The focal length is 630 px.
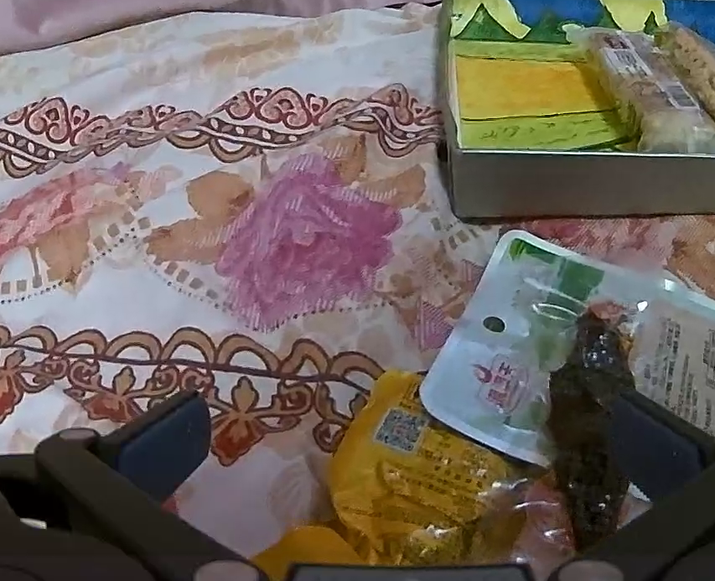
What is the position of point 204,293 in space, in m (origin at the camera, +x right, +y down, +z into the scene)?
(-0.061, 0.001, 0.242)

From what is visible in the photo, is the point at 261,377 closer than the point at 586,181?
Yes

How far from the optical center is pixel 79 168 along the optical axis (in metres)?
0.31

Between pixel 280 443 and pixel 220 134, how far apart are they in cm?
18.5

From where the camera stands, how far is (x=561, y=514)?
0.514ft

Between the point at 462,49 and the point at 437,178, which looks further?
the point at 462,49

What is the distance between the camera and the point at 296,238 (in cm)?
25.3

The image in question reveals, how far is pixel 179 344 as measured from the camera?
22.8 centimetres

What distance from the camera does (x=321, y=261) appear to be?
245 millimetres

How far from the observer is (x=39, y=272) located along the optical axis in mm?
260

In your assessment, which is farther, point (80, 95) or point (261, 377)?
point (80, 95)

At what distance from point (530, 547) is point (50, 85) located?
437mm

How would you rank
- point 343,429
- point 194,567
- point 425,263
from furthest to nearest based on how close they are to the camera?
point 425,263, point 343,429, point 194,567

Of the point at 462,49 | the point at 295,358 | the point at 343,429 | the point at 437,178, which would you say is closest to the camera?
the point at 343,429

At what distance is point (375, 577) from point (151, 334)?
19.0 centimetres

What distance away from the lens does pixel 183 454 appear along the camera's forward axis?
4.91 inches

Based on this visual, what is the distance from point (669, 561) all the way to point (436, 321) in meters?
0.17

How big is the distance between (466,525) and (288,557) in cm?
4.8

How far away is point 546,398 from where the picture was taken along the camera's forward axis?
0.18 m

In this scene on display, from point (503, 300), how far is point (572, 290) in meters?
0.03

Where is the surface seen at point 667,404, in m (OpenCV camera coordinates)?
(0.101, 0.039, 0.185)

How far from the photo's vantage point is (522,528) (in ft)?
0.51

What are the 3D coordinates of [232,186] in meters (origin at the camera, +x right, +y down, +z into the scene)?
(-0.059, -0.048, 0.284)
